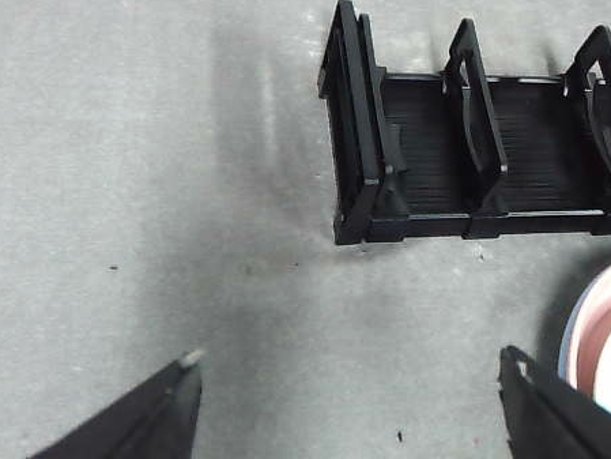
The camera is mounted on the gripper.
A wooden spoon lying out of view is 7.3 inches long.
- the black plate rack at <546, 165> or pixel <346, 19> nearer to camera
= pixel <346, 19>
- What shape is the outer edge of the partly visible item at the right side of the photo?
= Its outer edge is curved, as if it were round.
- Find the real distance, not the image one, between the black plate rack at <546, 165> and pixel <513, 97>. [inches]
= 2.2
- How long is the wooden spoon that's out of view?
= The wooden spoon is 7.3 inches long.
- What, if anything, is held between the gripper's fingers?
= Nothing
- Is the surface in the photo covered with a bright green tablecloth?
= No, it isn't.
- How far does the camera sit from pixel <286, 230>? [inches]
= 14.8
- Let me know how far beyond pixel <447, 268> pixel <513, 52> sits along the viewing direction. [inches]
= 3.2
